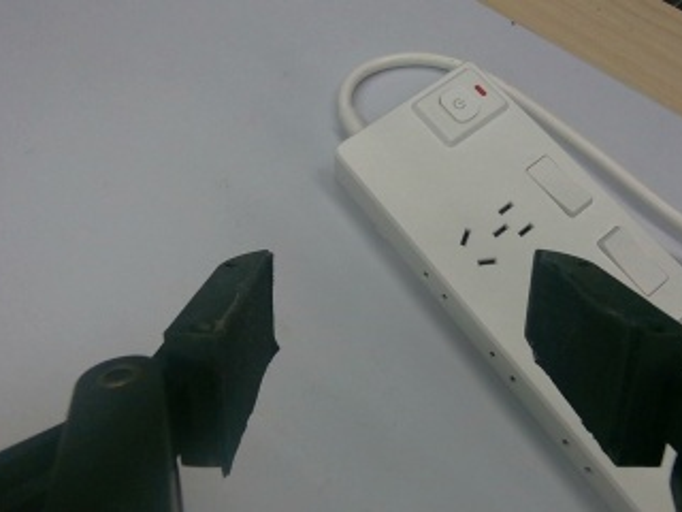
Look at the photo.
How wide does the square power button near (459, 107) measure? Use a full sentence.
The span of the square power button near (459, 107) from edge to edge is 0.03 m.
how far is it the power strip near (467, 186) to the square power button near (459, 107)
Use a full sentence.
The actual distance between the power strip near (467, 186) and the square power button near (459, 107) is close to 0.04 m.
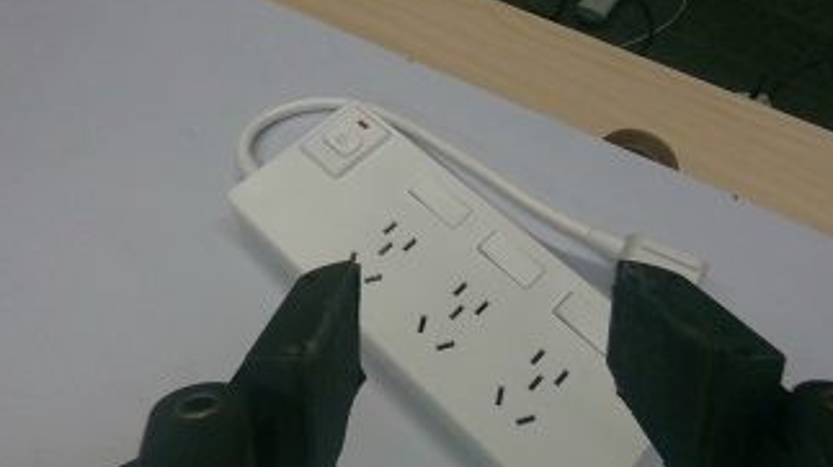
How wide does the power strip near (483, 318) measure? Use a full sentence.
The span of the power strip near (483, 318) from edge to edge is 0.09 m.
how far is it the square power button near (346, 138) to the power strip near (483, 318)
Use a full sentence.
The actual distance between the square power button near (346, 138) and the power strip near (483, 318) is close to 0.11 m.
